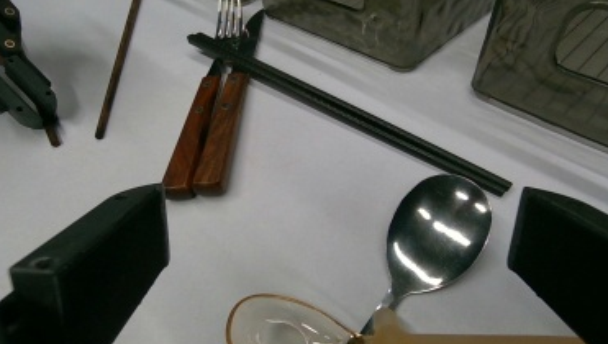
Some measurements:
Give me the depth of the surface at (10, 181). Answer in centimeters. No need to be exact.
21 cm
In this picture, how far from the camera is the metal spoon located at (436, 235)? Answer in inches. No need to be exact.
6 in
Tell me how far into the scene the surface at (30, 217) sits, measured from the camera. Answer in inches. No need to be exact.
7 in
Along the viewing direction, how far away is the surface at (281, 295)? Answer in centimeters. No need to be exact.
14 cm
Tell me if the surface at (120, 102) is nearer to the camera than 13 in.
yes
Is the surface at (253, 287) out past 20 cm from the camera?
no
